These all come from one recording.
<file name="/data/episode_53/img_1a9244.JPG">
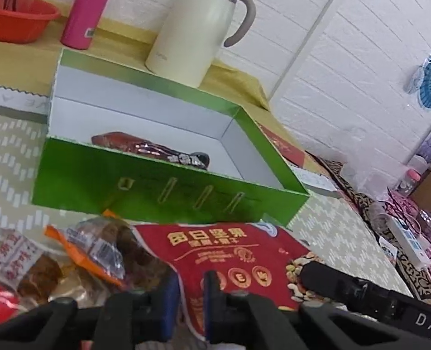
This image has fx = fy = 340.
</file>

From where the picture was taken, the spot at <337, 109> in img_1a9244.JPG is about 1046 mm away.
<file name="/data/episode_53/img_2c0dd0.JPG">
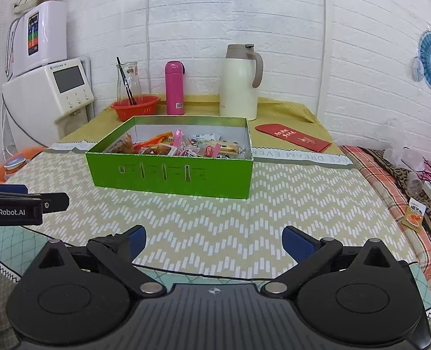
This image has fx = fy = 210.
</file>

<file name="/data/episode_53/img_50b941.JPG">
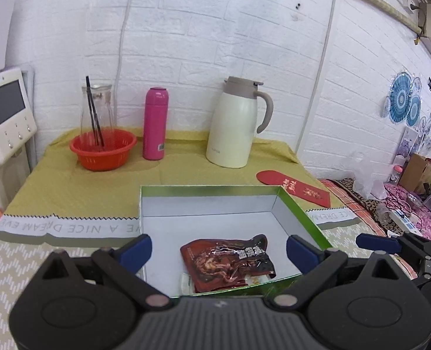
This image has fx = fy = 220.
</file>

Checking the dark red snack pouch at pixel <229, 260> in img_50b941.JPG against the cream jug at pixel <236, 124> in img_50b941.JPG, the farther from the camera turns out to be the cream jug.
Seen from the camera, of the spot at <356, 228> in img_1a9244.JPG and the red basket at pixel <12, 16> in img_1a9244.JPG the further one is the spot at <356, 228> in img_1a9244.JPG.
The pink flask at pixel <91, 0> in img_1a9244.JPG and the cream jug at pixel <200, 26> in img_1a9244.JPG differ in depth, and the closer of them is the pink flask.
